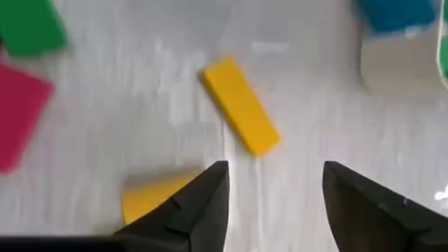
**To slide the yellow bar until it touches the green block at (24,19), which way, left or right, must the yellow bar be pushed as seen in the image?**
left

**Would the green block at (24,19) have to move rightward in the image to sit directly above or below the yellow bar?**
yes

